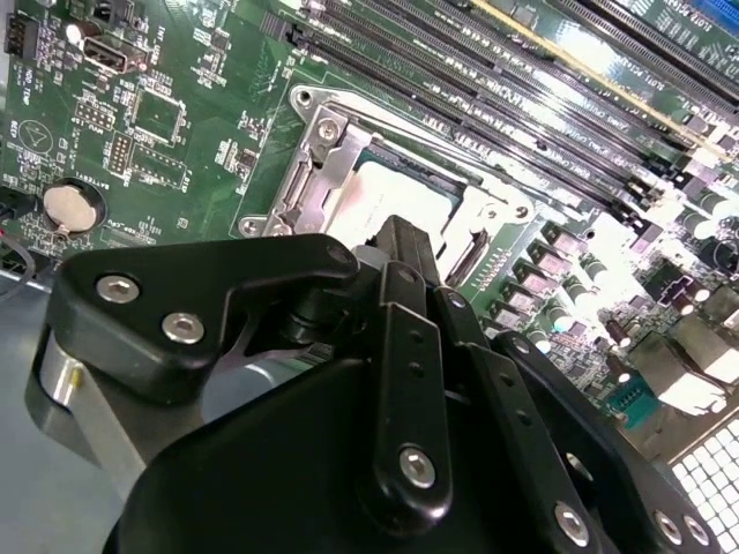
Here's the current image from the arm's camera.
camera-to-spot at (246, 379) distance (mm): 217
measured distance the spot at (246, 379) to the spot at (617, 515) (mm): 168
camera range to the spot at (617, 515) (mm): 86
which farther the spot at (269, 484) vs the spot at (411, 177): spot at (411, 177)
